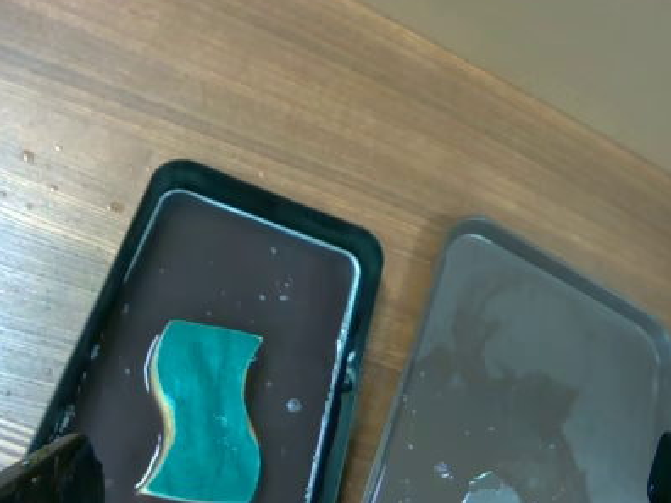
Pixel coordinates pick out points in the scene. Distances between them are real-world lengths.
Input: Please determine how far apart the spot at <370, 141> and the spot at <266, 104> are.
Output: Going straight from the spot at <370, 141> to the spot at <266, 104> covers 104 mm.
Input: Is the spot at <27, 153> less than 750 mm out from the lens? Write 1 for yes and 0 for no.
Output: 1
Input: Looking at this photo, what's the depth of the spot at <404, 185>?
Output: The spot at <404, 185> sits 536 mm from the camera.
